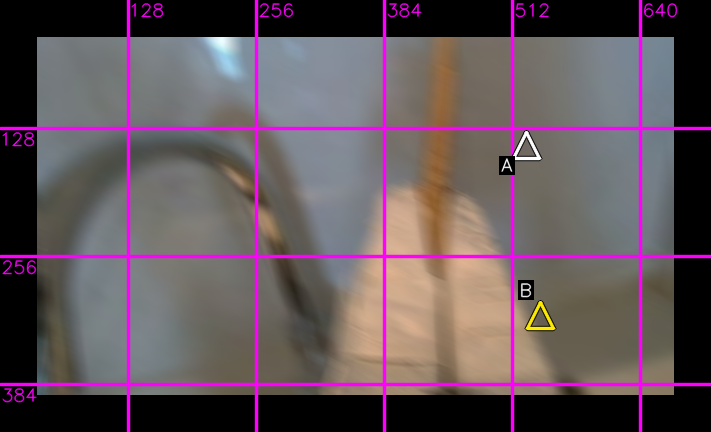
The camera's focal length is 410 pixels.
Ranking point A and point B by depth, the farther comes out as point B.
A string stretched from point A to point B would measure 8.7 in.
